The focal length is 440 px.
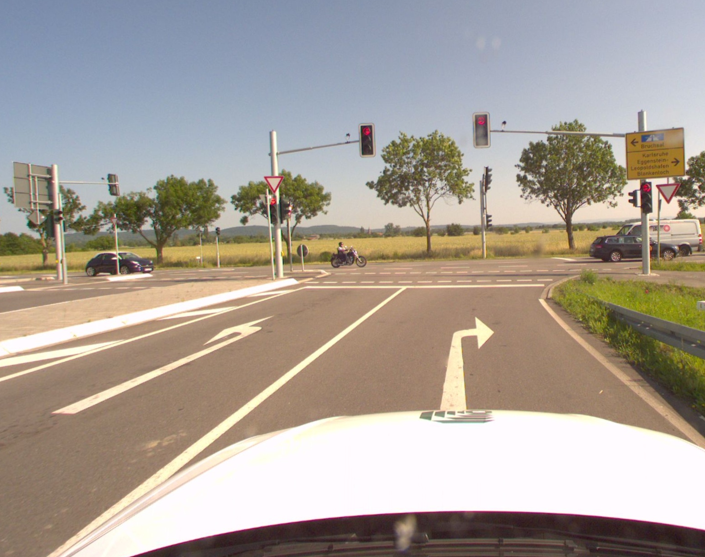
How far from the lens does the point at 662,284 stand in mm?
11877

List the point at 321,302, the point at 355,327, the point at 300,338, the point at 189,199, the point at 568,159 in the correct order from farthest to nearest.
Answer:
the point at 189,199 → the point at 568,159 → the point at 321,302 → the point at 355,327 → the point at 300,338

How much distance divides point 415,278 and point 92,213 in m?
46.6

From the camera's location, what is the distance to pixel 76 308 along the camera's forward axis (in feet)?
37.0

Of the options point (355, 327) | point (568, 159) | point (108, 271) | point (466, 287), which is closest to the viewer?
point (355, 327)

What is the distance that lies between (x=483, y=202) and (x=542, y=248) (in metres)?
14.0

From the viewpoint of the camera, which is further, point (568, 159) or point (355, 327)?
point (568, 159)

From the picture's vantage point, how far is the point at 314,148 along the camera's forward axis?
18.8 metres

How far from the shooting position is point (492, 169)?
1073 inches

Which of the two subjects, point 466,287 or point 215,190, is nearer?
point 466,287

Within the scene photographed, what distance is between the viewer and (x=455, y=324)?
25.4 ft

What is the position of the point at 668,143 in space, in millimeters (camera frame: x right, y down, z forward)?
(11300, -4752, 13603)

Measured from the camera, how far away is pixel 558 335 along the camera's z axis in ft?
20.9

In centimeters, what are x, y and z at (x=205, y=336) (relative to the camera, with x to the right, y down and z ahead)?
(-224, 89, 788)

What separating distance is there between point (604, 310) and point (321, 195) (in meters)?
43.5

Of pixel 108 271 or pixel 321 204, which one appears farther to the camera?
pixel 321 204

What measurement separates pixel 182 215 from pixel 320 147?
35.4m

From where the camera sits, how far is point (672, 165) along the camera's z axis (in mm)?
13642

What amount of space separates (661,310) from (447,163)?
3549cm

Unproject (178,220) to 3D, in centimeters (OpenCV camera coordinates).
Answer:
(-1682, -598, 4931)

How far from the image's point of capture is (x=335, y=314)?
31.4 feet

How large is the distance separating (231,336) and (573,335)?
215 inches

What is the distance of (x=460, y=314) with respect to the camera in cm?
878
